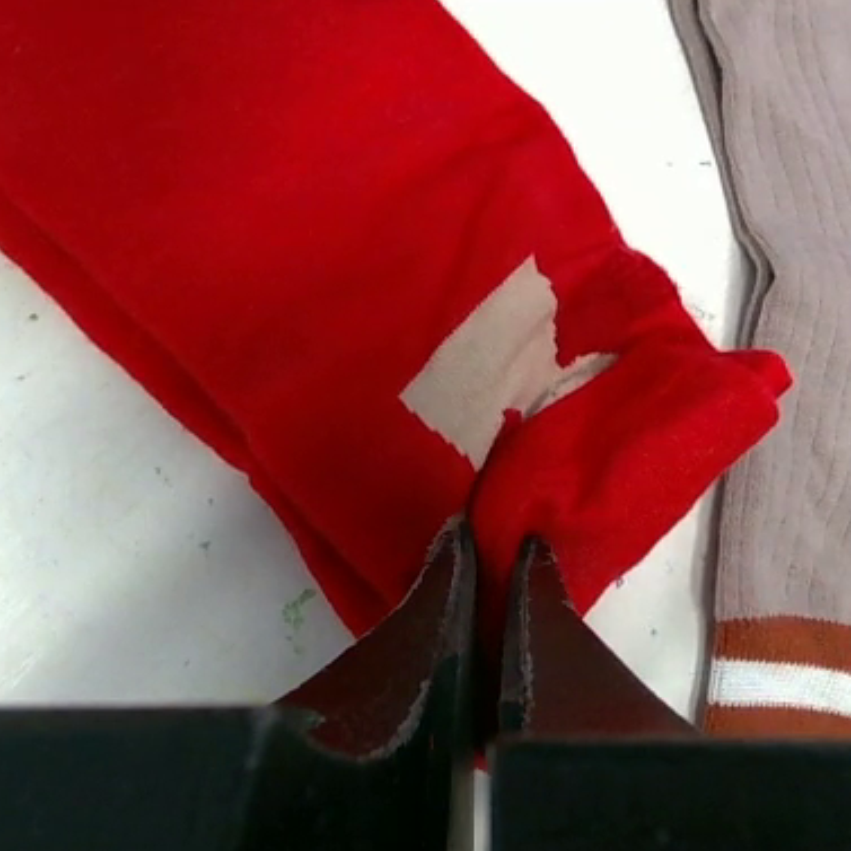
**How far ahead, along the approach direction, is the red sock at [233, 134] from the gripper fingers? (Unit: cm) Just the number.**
4.7

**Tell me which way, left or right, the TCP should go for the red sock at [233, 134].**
left

